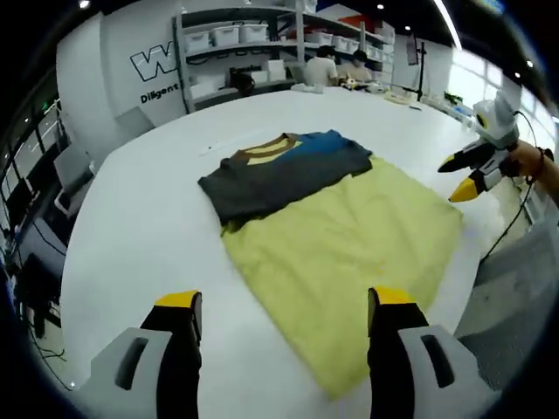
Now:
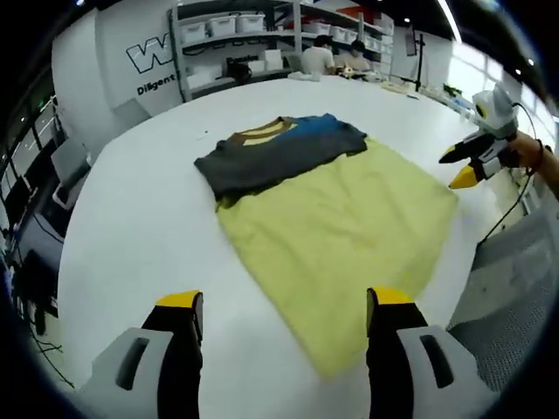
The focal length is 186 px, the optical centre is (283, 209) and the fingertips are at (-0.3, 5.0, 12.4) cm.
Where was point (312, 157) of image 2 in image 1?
[317, 178]
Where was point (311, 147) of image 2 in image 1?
[316, 167]
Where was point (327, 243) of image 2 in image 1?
[332, 269]
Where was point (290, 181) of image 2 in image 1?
[295, 204]
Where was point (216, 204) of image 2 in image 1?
[221, 229]
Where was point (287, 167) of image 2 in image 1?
[292, 189]
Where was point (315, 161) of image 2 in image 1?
[321, 183]
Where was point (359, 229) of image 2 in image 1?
[365, 253]
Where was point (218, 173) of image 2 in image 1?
[223, 194]
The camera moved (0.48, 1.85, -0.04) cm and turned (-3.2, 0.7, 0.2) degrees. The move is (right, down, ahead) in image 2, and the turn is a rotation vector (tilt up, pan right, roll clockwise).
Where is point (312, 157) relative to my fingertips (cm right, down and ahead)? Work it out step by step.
Match in image 1: (317, 178)
Lens distortion: too large to triangulate
Depth by eye ≈ 29.5 cm
Right of the camera ≈ 4.7 cm
Down from the camera ≈ -8.6 cm
Offset = (right, down, depth) - fingertips = (4.7, -8.6, 29.5) - (-0.3, 5.0, 12.4) = (5.0, -13.6, 17.1) cm
If I closed now, would that point be between the fingertips? no
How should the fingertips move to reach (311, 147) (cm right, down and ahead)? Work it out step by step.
Match in image 1: (316, 167)
Lens distortion: small
With the camera's turn undone = (316, 167) rotated by (3.2, -0.7, -0.2) degrees = (314, 156)
Shift in y = 156 - 147 = 9 px, too small to triangulate
Depth by eye ≈ 31.6 cm
Right of the camera ≈ 5.0 cm
Down from the camera ≈ -11.2 cm
Offset = (right, down, depth) - fingertips = (5.0, -11.2, 31.6) - (-0.3, 5.0, 12.4) = (5.3, -16.2, 19.2) cm
If I closed now, would that point be between the fingertips? no
